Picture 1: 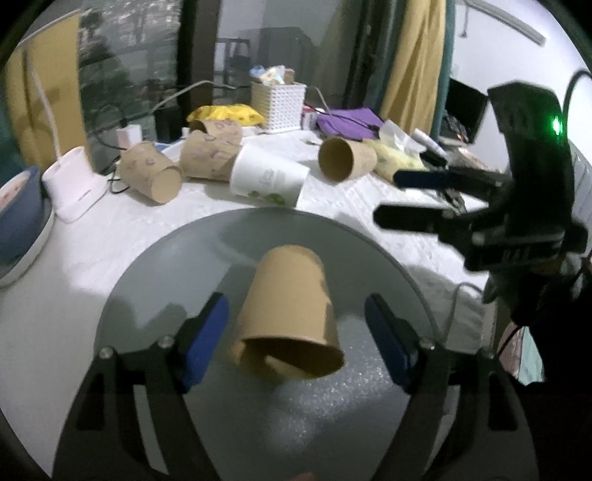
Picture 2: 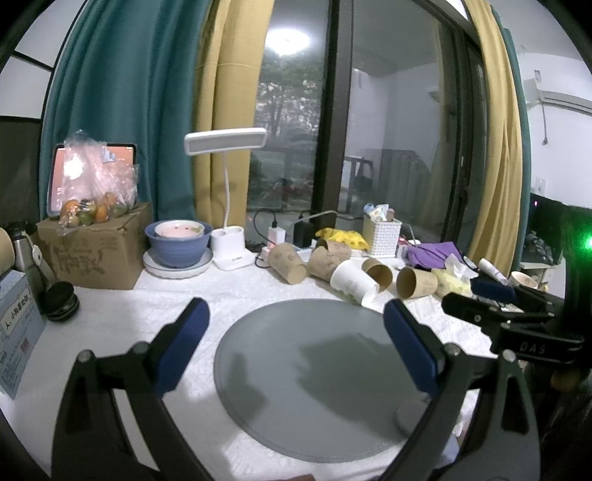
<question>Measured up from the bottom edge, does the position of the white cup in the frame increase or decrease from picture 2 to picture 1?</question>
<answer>increase</answer>
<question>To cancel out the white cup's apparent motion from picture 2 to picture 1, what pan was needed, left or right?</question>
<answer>left</answer>
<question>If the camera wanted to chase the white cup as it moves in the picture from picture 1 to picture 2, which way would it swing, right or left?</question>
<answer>right</answer>
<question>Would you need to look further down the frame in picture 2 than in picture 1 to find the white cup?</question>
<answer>yes</answer>
